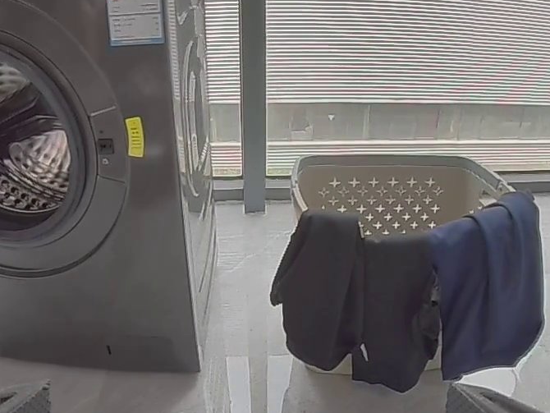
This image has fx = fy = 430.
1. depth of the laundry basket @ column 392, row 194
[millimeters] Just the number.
845
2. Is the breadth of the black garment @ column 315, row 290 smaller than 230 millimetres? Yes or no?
yes
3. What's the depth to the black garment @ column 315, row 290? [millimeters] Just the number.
596
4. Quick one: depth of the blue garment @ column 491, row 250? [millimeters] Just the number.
562
